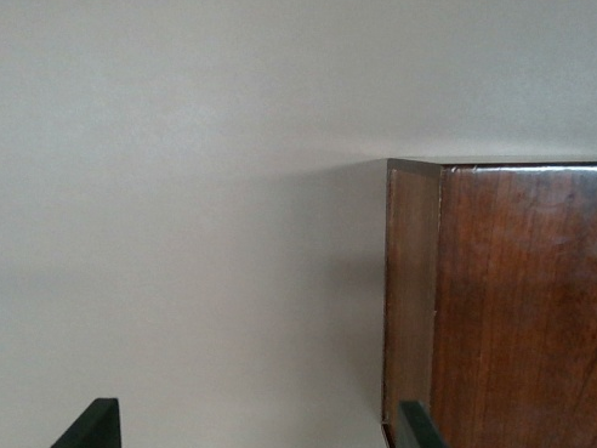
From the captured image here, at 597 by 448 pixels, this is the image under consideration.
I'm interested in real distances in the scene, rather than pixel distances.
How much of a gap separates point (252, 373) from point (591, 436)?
37.4 centimetres

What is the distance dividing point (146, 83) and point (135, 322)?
11.62 inches

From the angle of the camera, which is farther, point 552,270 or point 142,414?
point 142,414

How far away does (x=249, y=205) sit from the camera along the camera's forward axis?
0.570 m

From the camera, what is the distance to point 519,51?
1.780 feet

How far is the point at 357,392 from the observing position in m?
0.606

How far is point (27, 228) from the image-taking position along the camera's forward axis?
1.890ft

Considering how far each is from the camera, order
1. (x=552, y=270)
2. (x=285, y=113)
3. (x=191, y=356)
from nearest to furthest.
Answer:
(x=552, y=270)
(x=285, y=113)
(x=191, y=356)

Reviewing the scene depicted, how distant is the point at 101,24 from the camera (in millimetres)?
540

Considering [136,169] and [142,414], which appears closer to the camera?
[136,169]

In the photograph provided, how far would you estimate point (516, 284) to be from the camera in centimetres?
36.4

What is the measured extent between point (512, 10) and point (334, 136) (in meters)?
0.239

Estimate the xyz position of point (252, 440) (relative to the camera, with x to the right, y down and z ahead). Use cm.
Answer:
(-6.1, 29.1, 61.8)

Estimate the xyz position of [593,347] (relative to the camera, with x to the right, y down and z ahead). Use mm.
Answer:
(234, 98, 371)

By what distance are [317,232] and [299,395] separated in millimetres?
218

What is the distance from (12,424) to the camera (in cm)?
61.6

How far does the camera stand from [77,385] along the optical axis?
607 millimetres

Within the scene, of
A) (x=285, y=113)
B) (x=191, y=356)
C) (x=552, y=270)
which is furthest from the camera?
(x=191, y=356)

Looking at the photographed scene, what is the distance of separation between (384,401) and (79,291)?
1.360 ft

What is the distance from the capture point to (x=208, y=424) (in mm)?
615

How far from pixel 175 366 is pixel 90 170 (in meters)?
0.269

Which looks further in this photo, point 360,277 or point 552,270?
point 360,277

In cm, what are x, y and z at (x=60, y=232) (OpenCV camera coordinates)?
(-29.7, 1.1, 57.7)
